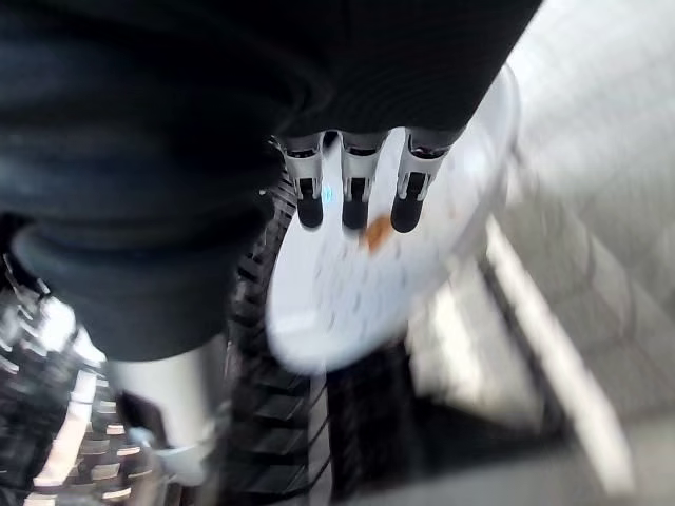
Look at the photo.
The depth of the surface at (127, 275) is 0.075 meters.
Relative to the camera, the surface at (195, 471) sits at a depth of 0.139 meters.
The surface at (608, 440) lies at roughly 0.178 meters from the camera.
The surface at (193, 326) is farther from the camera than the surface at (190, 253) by 0.020 meters.
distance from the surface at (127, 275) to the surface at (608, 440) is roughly 0.241 meters
